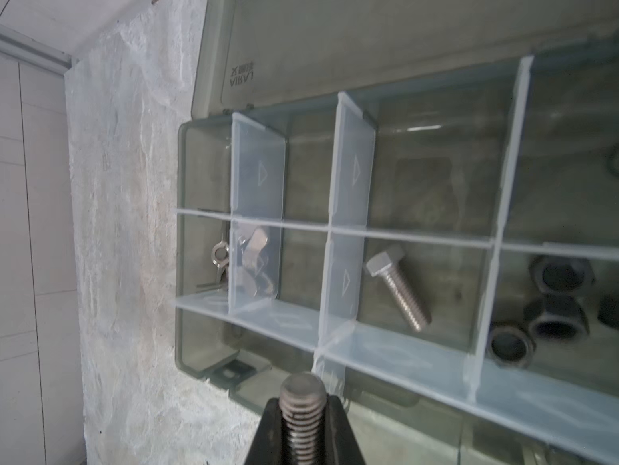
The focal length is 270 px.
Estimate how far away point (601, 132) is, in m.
0.12
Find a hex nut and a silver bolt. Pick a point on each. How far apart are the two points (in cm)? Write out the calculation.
Hex nut: at (554, 314), depth ≈ 12.1 cm
Silver bolt: at (383, 266), depth ≈ 15.7 cm
Offset across the image ≈ 7.0 cm
Depth offset = 15.7 - 12.1 = 3.6 cm
Distance = √(offset across the image² + depth offset²) = √(7.0² + 3.6²) = 7.9 cm
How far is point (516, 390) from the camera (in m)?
0.13
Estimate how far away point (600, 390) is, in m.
0.13
